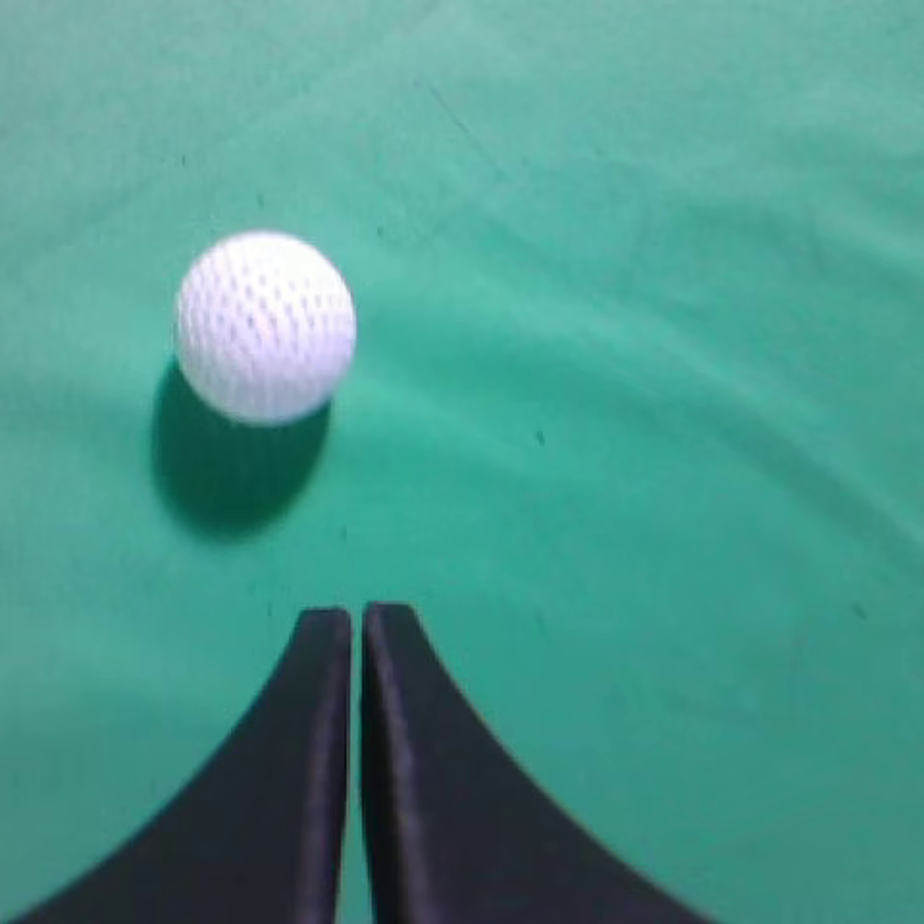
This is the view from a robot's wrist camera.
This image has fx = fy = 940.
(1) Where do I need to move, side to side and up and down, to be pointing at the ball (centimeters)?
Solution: Left 2.0 cm, then up 2.8 cm
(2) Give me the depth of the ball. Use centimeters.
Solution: 19.0 cm
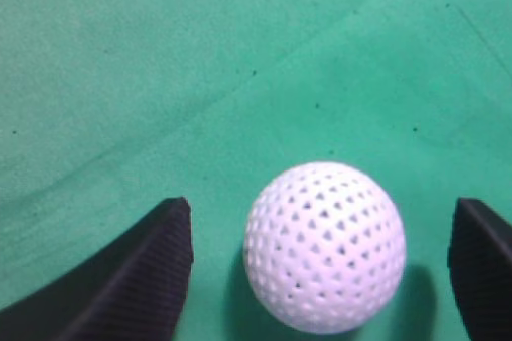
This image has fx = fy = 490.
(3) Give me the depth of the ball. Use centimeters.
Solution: 10.2 cm
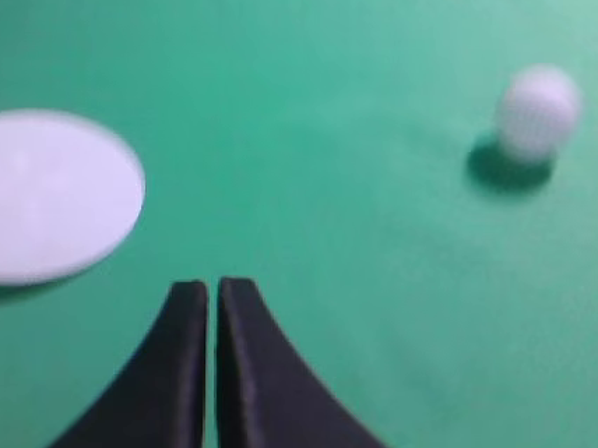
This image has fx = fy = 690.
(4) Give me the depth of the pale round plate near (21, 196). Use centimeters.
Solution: 34.3 cm
